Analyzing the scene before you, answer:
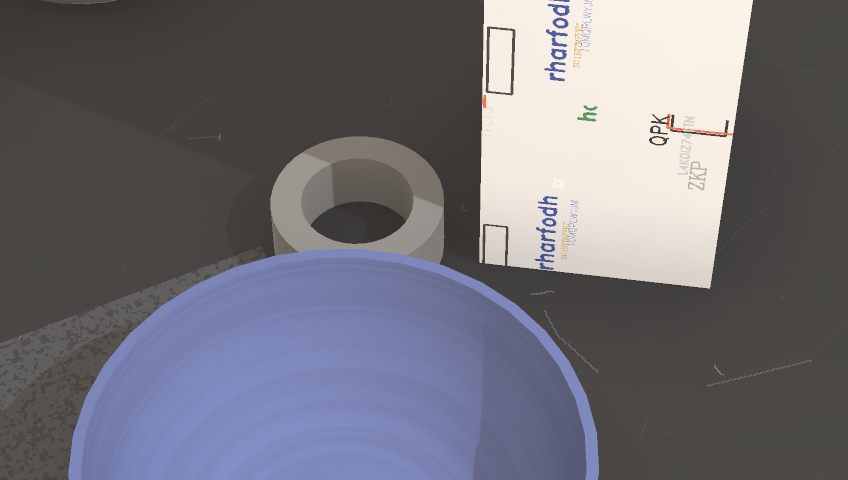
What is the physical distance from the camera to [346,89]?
2.226ft

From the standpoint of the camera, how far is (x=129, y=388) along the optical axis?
561 millimetres

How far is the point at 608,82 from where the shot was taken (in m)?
0.568

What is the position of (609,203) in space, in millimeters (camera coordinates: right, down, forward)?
(51, -10, 605)

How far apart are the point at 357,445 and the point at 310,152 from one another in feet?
0.311

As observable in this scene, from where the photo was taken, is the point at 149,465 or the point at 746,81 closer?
the point at 149,465

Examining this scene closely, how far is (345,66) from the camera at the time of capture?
685 mm

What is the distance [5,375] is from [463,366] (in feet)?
0.425

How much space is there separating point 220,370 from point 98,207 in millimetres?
91

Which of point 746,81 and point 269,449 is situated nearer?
point 269,449

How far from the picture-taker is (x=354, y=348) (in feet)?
1.933

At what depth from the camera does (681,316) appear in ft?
2.037

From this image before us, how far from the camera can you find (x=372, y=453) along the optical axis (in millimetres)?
586

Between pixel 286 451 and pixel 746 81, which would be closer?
pixel 286 451

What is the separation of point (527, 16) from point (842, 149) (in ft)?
0.488

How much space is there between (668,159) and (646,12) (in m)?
0.054

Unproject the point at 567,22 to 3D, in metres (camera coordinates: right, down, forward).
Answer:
(0.036, -0.055, 0.554)

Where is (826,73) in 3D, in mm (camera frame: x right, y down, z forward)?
(125, -52, 681)

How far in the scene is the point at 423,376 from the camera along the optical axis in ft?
1.924

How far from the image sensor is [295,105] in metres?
0.674

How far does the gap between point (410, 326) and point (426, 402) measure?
0.021 meters
